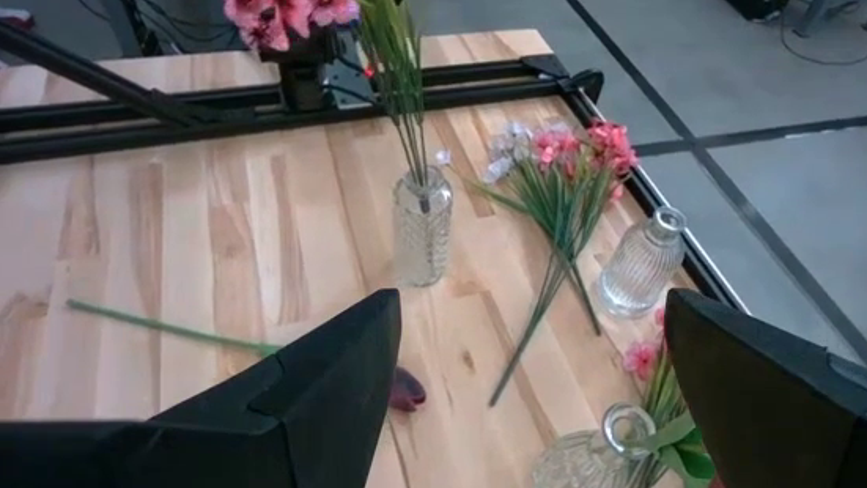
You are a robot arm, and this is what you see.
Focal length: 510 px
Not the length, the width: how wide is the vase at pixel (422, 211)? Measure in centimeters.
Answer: 5.2cm
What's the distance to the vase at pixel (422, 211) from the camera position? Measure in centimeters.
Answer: 45.7cm
